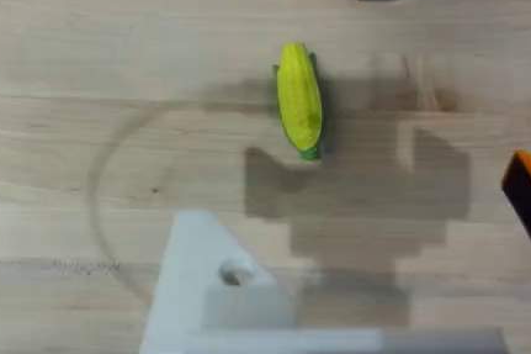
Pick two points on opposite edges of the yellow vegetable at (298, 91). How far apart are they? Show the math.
Real span ~ 8.9 cm
Opposite edges: (294, 44), (305, 159)
Span in pixels = sqrt((305 - 294)**2 + (159 - 44)**2) = 116 px
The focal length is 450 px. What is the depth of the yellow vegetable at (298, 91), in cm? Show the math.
Distance = focal length * real span / span in pixels = 450 * 8.9 / 116 = 34.5 cm
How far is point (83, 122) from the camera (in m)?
0.383
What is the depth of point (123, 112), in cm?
38.4
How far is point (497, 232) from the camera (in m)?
0.377
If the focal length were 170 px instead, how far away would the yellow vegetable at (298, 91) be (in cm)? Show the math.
Distance = focal length * real span / span in pixels = 170 * 8.9 / 116 = 13.0 cm
